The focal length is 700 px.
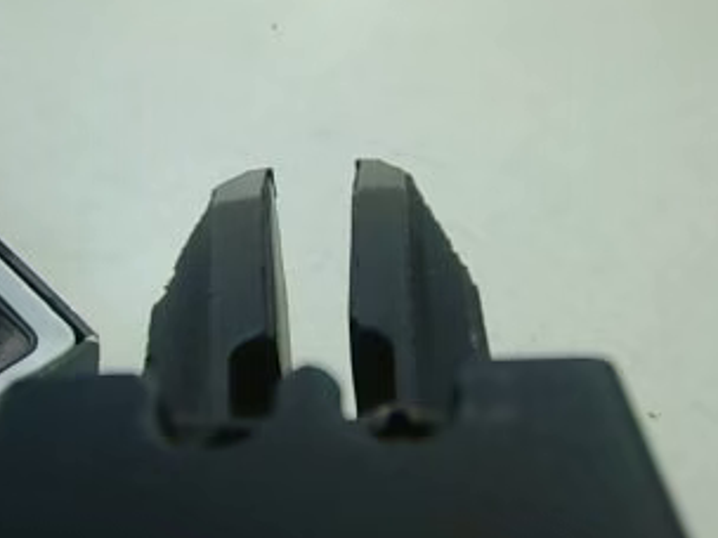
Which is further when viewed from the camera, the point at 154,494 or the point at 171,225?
the point at 171,225

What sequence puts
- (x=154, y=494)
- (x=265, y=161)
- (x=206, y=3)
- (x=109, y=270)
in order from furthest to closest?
(x=206, y=3)
(x=265, y=161)
(x=109, y=270)
(x=154, y=494)

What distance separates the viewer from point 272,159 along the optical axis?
272 millimetres

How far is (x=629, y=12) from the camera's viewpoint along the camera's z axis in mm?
457

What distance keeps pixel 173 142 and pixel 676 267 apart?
0.677 feet

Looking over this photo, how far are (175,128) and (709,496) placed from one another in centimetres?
22.0

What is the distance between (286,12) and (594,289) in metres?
0.203

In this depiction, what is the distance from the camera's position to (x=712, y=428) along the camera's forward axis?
0.783 ft

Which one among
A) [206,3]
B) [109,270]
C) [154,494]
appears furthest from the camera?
[206,3]

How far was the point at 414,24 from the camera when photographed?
374 millimetres

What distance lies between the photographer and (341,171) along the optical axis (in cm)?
27.6

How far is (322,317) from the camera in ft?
0.740

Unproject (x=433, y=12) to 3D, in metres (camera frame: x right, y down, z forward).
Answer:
(0.042, -0.145, 0.389)

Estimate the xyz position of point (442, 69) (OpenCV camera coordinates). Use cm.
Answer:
(4.3, -10.1, 35.1)

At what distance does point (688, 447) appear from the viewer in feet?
0.759

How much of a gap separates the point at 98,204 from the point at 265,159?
6.8 centimetres

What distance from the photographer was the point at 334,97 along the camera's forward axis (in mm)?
310

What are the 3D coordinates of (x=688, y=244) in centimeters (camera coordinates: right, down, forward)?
(13.8, -1.1, 30.2)

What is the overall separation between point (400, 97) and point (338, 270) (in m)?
0.117

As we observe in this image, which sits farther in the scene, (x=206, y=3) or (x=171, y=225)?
(x=206, y=3)

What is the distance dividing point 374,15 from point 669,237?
0.612 ft

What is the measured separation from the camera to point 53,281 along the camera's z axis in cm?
20.9
